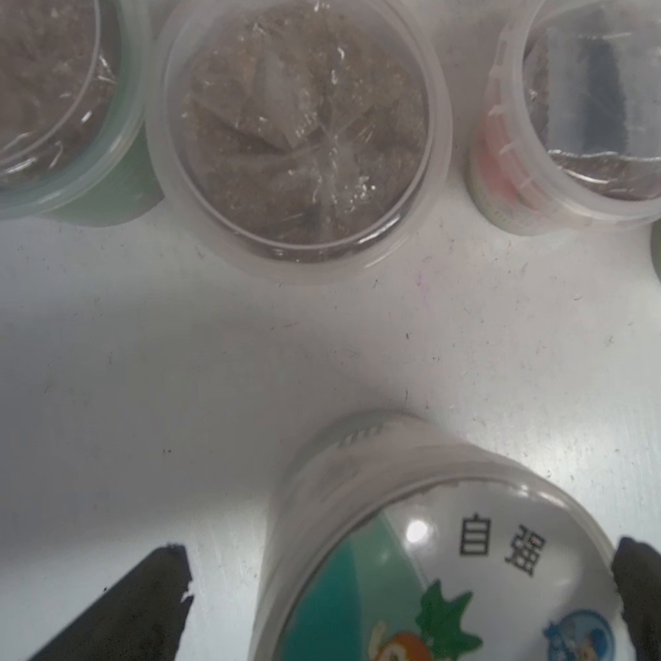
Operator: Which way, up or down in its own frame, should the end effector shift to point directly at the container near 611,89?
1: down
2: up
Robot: 2: up
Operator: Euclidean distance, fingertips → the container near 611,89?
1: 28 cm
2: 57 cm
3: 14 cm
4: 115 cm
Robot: 3: 14 cm
